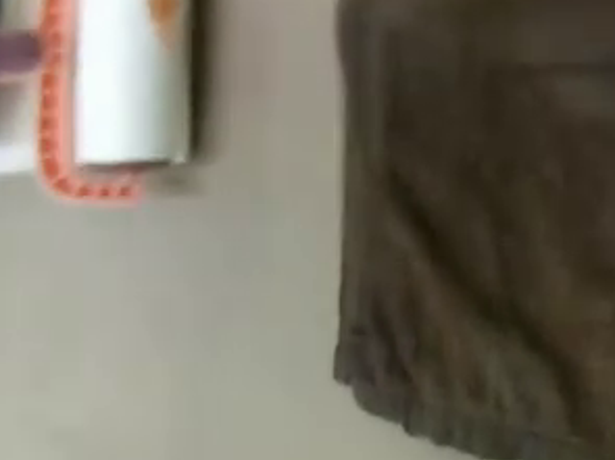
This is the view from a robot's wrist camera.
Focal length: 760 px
Query: Find the real distance, not the image one, between the folded brown cloth at (570,227) and the lint roller at (121,46). (in centimeters)
Result: approximately 19.5 cm
Query: The lint roller at (121,46) is further than the folded brown cloth at (570,227) by how much, in centimeters?
Result: approximately 8.2 cm
Query: Say how far the surface at (13,40) is from the surface at (330,136). (in centimeters)
Result: approximately 14.2 cm
Query: How far is the surface at (263,225) from where the picture was taken, in centimeters?
Result: approximately 32.5 cm
Query: Please give distance of the surface at (151,134) from the surface at (265,309). (in centimeters)
Result: approximately 9.0 cm
